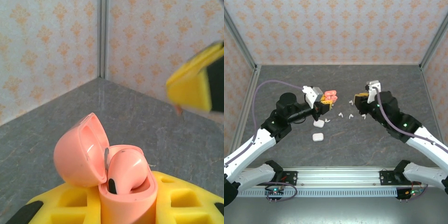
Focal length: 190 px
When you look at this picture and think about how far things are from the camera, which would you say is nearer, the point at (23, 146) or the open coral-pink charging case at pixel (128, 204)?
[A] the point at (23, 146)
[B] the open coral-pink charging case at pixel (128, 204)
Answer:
B
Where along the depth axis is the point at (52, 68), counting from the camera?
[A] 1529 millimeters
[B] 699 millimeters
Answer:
B
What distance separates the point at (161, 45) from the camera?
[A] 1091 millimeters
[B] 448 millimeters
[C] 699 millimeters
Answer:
C
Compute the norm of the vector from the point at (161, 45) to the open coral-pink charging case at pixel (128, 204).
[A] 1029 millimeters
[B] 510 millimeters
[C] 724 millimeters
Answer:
C
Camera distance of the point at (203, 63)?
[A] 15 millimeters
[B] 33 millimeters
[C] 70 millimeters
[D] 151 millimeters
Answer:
D
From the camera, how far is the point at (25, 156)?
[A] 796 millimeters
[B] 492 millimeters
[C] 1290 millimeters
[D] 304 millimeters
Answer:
B
